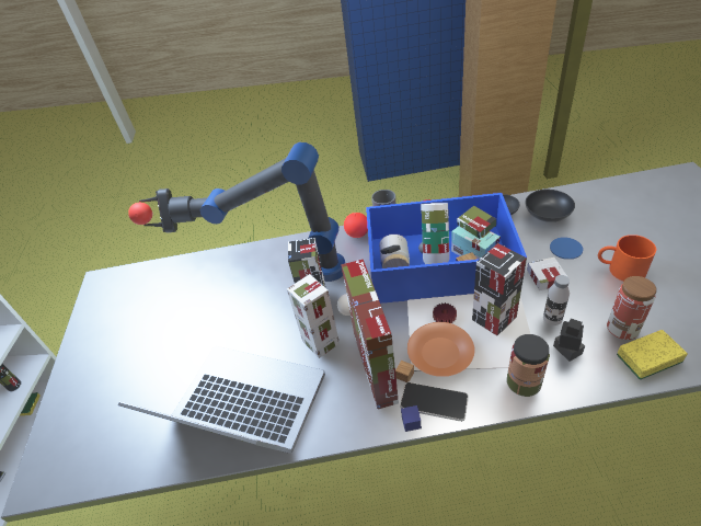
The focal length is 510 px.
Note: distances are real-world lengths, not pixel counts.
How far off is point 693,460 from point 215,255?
174.8 centimetres

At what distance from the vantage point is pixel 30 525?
1.847m

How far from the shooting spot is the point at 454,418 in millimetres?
1070

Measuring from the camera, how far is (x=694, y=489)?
5.479 feet

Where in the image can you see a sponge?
(651, 354)

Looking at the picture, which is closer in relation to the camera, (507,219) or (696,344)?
(696,344)

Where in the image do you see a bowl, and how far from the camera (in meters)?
(550, 205), 1.524 meters

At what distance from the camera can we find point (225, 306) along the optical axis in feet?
4.569

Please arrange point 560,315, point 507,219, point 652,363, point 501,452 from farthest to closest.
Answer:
point 501,452 → point 507,219 → point 560,315 → point 652,363

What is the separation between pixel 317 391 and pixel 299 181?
48.9 centimetres

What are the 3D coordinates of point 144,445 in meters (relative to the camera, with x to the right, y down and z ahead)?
(-0.457, 0.404, 1.119)

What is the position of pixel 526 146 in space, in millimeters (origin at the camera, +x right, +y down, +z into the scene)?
(862, -572, 2481)

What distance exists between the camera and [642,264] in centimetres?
123.7

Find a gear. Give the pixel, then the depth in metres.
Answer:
(445, 312), 1.274 metres

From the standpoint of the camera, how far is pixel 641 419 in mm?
1859

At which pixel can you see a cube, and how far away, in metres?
(404,372), 1.138 metres

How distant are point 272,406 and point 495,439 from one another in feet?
3.520

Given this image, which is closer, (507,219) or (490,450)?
(507,219)

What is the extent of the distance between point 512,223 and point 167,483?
101.5cm

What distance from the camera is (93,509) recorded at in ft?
6.112

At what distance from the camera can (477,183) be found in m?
2.595
